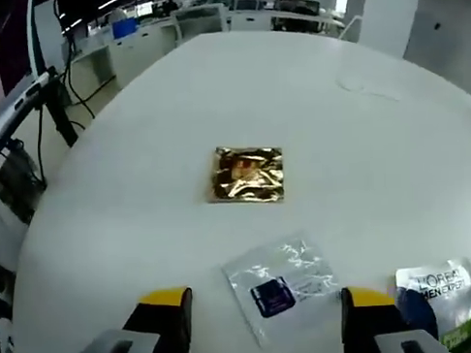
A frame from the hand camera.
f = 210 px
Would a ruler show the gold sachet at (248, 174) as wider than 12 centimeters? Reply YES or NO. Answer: NO
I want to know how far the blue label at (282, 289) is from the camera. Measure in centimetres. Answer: 12.3 centimeters
